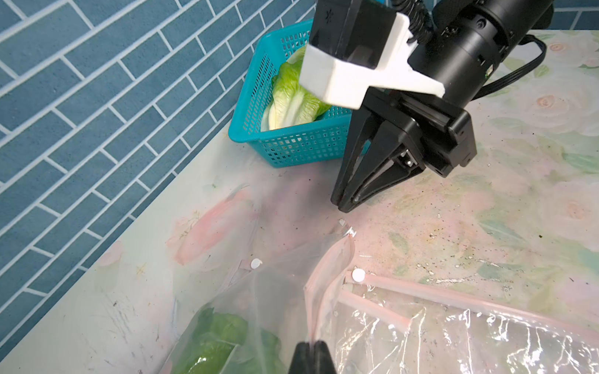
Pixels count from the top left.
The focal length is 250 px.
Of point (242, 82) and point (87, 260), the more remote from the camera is point (242, 82).
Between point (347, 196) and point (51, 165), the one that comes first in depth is point (347, 196).
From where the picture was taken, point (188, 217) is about 47.8 cm away.
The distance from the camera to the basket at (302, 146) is 41.7 cm.
